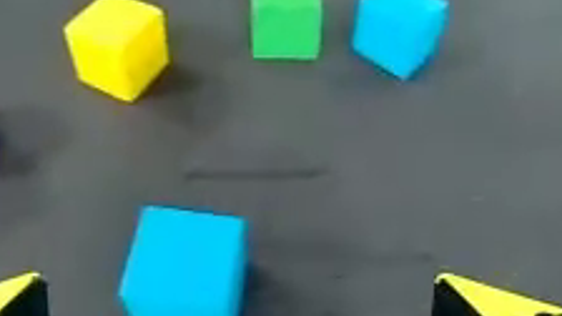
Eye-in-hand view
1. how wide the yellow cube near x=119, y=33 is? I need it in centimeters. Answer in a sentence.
To fit around the yellow cube near x=119, y=33, the fingers should spread 4.2 centimeters.
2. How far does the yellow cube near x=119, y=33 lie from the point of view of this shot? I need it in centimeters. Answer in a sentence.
Measured from the camera, the yellow cube near x=119, y=33 is 20.7 centimeters away.
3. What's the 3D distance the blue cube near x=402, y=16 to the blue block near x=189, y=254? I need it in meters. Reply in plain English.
Straight-line distance, the blue cube near x=402, y=16 to the blue block near x=189, y=254: 0.138 meters.
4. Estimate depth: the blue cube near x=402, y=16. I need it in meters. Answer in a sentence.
From the lens, the blue cube near x=402, y=16 is about 0.220 meters away.
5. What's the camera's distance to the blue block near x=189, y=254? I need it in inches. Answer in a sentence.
The blue block near x=189, y=254 has a depth from the camera of 5.6 inches.
